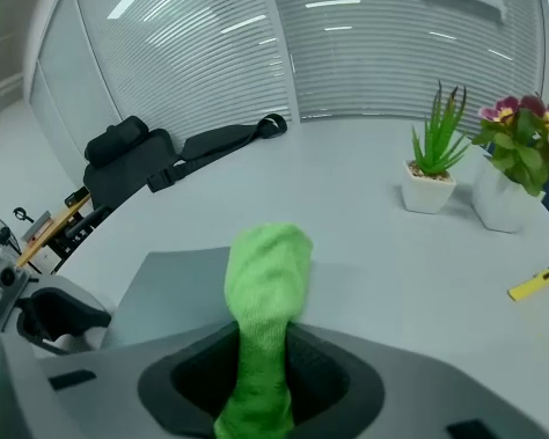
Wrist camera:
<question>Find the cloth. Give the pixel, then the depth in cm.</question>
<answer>(264, 292), 9.7 centimetres</answer>
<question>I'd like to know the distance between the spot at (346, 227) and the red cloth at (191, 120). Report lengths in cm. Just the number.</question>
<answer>Not visible.</answer>
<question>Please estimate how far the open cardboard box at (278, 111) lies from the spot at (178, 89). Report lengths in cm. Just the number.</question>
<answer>Open cardboard box not found.</answer>
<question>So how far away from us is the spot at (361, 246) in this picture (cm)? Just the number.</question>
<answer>15.5</answer>
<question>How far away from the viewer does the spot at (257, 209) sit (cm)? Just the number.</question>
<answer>23.5</answer>
